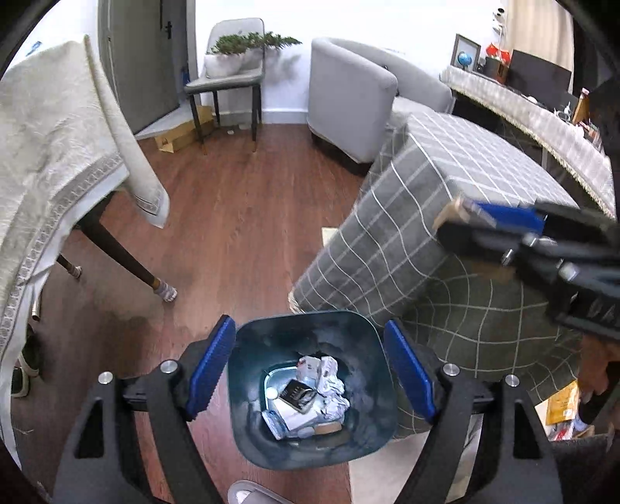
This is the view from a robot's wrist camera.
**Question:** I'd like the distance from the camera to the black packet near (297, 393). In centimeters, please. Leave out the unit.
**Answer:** 48

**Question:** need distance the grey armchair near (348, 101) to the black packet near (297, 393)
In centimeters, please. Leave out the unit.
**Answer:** 107

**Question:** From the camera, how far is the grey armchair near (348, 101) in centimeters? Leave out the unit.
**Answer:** 86

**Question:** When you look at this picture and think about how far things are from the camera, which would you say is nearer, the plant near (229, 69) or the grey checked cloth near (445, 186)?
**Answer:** grey checked cloth

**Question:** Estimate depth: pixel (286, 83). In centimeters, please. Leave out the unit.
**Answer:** 128

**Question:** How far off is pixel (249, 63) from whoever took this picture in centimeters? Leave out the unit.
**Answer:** 102

